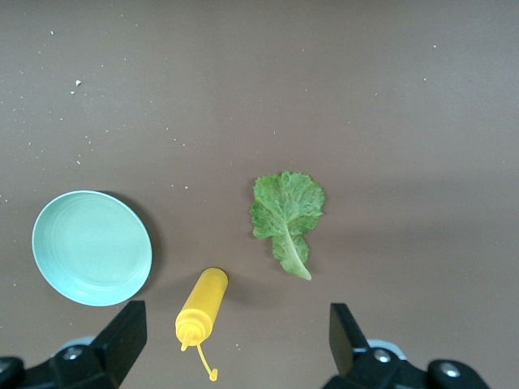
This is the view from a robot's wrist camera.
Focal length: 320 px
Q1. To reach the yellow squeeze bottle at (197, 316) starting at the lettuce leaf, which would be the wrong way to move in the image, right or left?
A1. Right

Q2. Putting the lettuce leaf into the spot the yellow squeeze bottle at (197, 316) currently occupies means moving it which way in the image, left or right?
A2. Left

